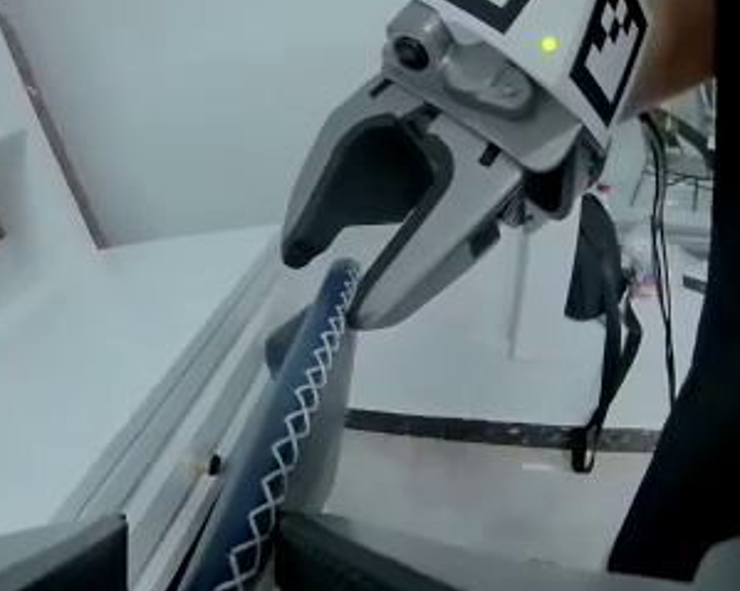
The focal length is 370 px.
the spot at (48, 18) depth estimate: 56 centimetres
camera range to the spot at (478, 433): 105 centimetres
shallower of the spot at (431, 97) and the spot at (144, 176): The spot at (431, 97)
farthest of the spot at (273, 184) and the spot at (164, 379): The spot at (273, 184)
